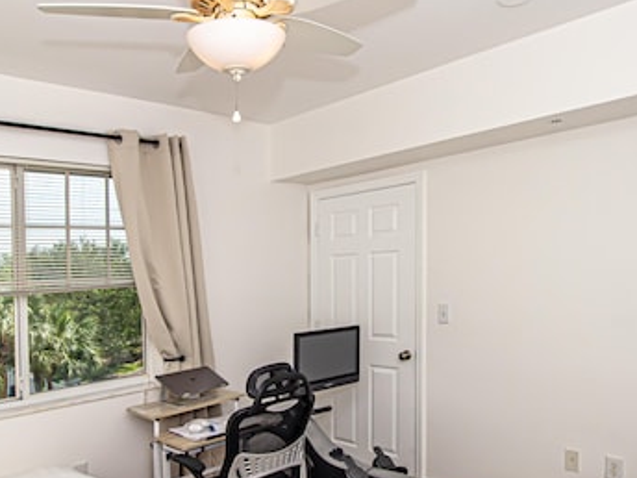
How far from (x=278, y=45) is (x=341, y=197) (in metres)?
2.61

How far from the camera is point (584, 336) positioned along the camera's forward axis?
2.97m

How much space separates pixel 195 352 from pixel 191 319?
0.22m

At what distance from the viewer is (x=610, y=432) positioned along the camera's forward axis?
2881mm

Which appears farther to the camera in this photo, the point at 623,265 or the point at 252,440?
the point at 623,265

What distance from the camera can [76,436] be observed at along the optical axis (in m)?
3.10

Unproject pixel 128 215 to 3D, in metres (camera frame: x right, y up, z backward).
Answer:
(-1.13, 0.13, -3.27)

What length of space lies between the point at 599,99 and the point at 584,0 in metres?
0.41

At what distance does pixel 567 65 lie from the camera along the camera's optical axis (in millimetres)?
2635

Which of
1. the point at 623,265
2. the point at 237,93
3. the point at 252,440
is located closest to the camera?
the point at 252,440

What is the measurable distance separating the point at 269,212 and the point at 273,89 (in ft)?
3.48

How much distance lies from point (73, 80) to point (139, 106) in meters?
0.48

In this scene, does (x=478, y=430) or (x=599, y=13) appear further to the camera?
(x=478, y=430)

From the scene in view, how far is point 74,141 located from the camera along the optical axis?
324 centimetres

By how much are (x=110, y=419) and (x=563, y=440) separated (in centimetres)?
258

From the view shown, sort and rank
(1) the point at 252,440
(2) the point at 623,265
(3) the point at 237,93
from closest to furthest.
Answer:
(1) the point at 252,440 → (2) the point at 623,265 → (3) the point at 237,93

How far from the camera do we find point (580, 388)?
2982 millimetres

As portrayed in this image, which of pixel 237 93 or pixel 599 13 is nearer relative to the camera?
pixel 599 13

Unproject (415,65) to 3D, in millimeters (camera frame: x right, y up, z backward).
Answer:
(511, 919, -3078)

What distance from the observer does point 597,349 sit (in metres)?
2.93

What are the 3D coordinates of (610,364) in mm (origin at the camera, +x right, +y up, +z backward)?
(1468, -638, -2887)

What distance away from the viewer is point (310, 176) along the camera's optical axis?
161 inches

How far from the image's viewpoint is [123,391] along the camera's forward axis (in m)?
3.30
